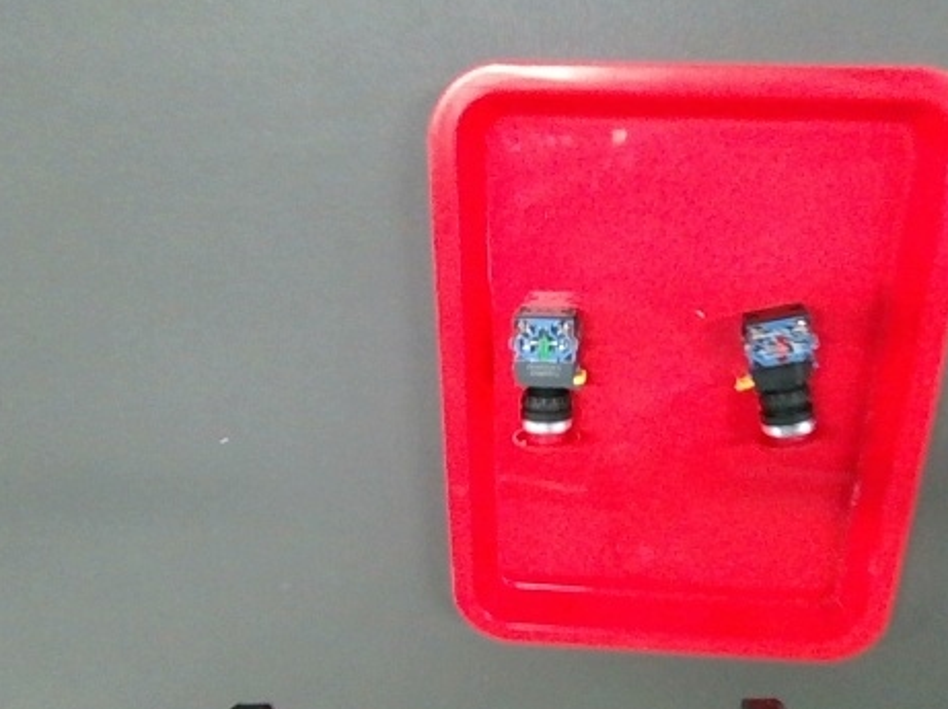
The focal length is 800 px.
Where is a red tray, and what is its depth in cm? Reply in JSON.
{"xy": [675, 196], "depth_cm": 41.6}
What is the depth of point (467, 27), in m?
0.39
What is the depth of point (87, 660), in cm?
58.2
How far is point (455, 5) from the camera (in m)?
0.39
